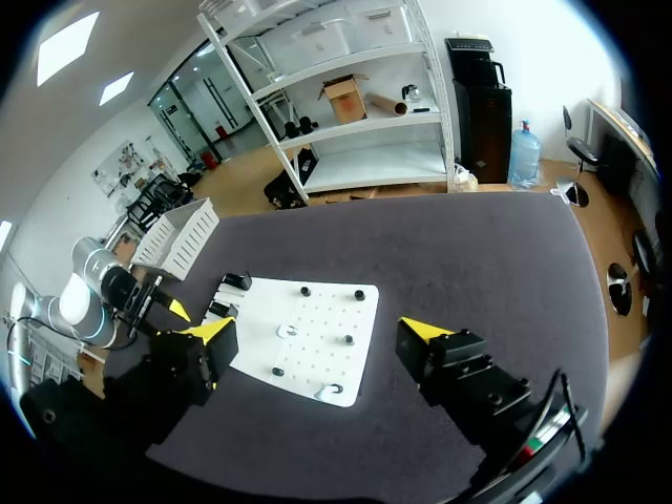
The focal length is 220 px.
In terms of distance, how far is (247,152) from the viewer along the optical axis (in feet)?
12.251

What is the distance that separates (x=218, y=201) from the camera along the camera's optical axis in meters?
2.694

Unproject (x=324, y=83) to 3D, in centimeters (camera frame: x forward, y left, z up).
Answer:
(111.4, -1.3, 100.2)

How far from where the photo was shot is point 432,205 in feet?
1.129

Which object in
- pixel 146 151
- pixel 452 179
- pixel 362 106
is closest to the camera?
pixel 362 106

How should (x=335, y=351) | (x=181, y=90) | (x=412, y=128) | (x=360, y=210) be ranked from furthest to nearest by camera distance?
(x=181, y=90), (x=412, y=128), (x=360, y=210), (x=335, y=351)

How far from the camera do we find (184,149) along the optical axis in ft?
11.108

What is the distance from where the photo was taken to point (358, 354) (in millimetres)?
233

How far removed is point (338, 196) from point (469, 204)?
1383mm

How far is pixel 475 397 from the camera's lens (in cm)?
4.1

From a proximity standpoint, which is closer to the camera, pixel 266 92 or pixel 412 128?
pixel 266 92

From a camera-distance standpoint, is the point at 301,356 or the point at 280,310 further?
the point at 280,310

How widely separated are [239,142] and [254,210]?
98.80 inches

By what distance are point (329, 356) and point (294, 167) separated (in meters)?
1.633

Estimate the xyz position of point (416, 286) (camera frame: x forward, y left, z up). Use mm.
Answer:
(267, -121, -54)

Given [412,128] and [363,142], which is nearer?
[412,128]

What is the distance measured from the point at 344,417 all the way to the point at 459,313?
0.589 ft

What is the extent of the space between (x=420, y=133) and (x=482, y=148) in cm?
56.8

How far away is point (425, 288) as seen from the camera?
26.0 centimetres

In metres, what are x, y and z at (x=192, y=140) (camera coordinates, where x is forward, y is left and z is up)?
(3.479, 2.568, 2.066)

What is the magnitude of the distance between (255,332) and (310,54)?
170.5 cm

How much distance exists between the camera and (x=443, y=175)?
1.239 meters

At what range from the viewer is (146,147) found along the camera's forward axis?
122.22 inches
